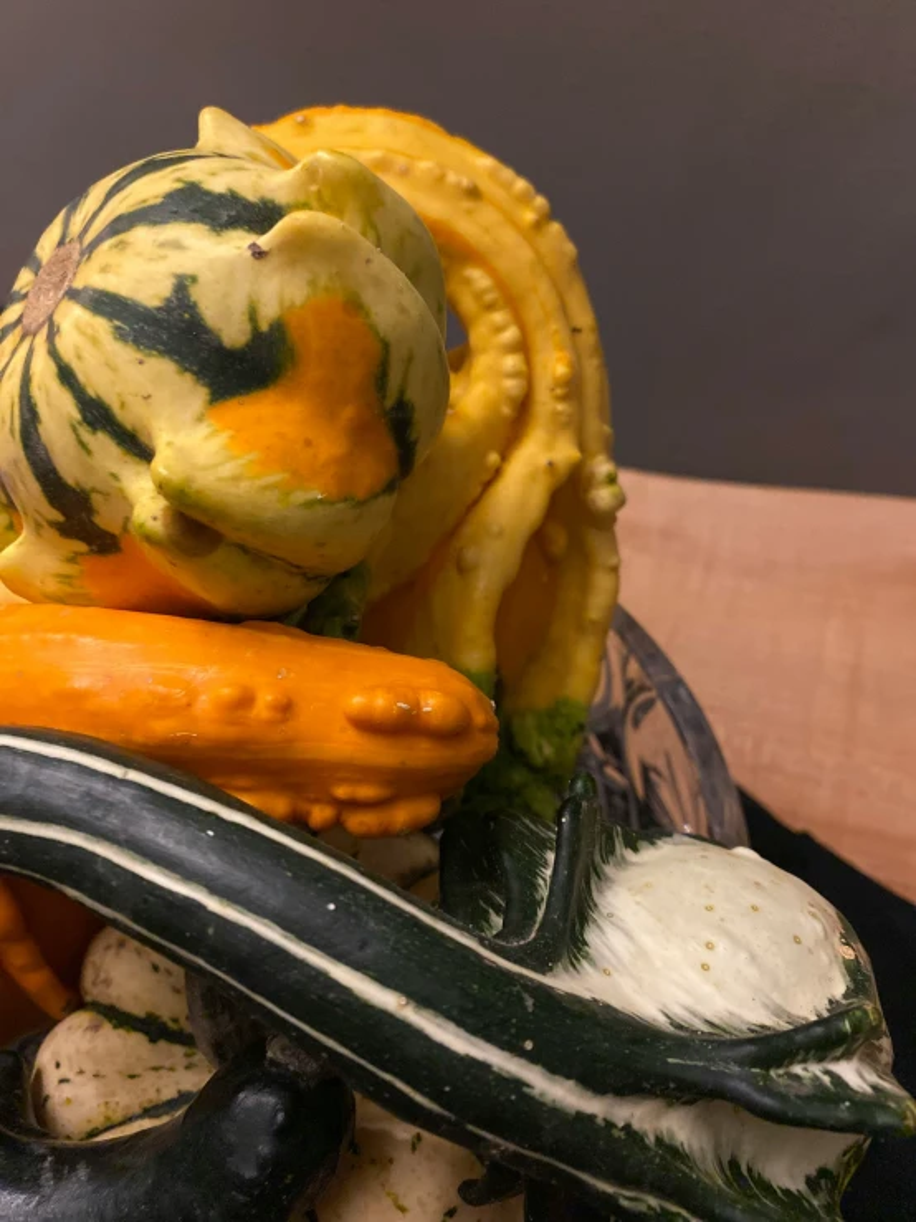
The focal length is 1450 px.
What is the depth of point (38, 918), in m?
0.307
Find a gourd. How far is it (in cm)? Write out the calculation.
Position in the image: (500, 443)
Endpoints: (445, 131), (549, 811)
Apparent size = √((549 − 445)² + (811 − 131)²) = 688 px
True size ≈ 16.0 cm
Depth = focal length × true size / apparent size = 1450 × 16.0 / 688 = 33.7 cm
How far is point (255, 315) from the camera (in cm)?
25.8
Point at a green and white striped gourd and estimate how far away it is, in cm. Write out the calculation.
Position in the image: (118, 1047)
Endpoints: (83, 1140), (154, 951)
Apparent size = √((154 − 83)² + (1140 − 951)²) = 202 px
True size ≈ 4.2 cm
Depth = focal length × true size / apparent size = 1450 × 4.2 / 202 = 30.1 cm
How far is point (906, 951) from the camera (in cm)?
41.0
